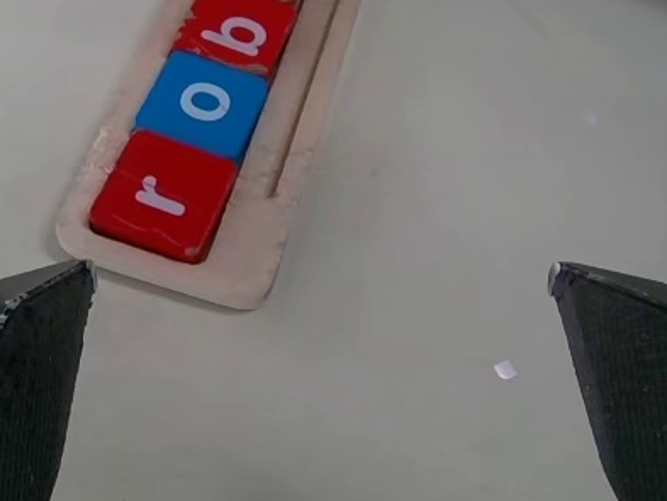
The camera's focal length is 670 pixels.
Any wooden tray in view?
yep
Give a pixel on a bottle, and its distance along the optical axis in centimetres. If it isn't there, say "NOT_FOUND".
NOT_FOUND
